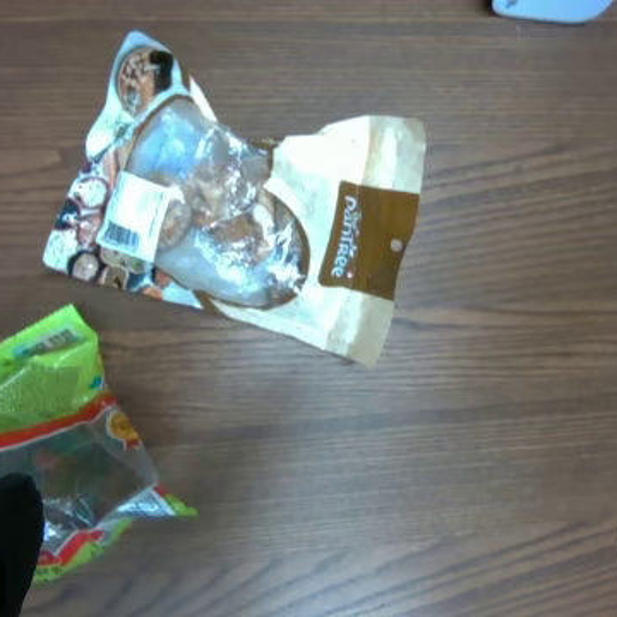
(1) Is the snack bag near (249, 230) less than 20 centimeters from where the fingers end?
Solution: Nope.
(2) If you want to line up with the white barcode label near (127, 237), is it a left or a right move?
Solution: Left.
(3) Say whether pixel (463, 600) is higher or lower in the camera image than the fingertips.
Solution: Lower.
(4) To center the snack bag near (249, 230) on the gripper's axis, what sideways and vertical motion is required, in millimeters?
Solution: 49 millimeters left, then 38 millimeters down.
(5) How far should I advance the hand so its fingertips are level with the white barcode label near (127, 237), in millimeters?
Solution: About 257 millimeters.
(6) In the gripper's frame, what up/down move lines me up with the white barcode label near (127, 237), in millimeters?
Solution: 38 millimeters down.
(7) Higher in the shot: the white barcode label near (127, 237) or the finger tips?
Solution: The white barcode label near (127, 237).
